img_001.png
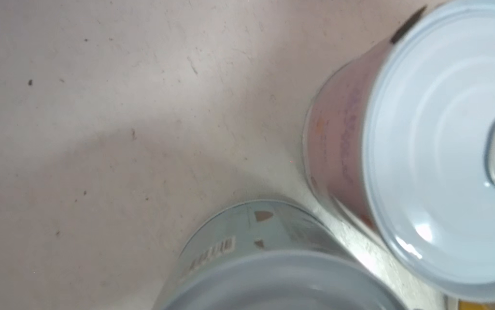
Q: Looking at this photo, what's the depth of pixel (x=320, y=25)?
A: It's roughly 13.5cm from the lens.
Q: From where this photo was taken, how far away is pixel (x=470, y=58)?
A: It's roughly 7.7cm from the lens.
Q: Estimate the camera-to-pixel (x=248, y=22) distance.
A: It's about 13.3cm away.
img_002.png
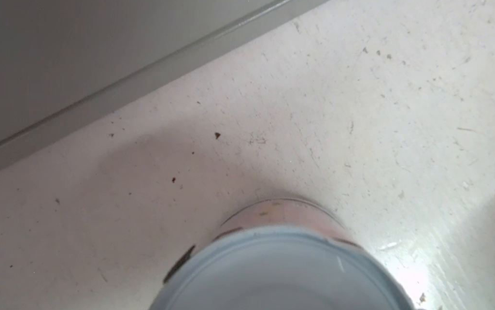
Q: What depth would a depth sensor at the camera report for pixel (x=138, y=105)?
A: It's about 15.2cm away.
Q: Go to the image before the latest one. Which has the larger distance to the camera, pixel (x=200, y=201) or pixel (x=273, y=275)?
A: That's pixel (x=200, y=201).
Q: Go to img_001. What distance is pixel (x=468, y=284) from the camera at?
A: It's 8.2cm away.
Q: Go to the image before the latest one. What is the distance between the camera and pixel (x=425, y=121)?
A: It's roughly 7.8cm from the lens.
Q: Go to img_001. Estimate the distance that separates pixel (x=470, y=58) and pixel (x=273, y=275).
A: approx 7.0cm
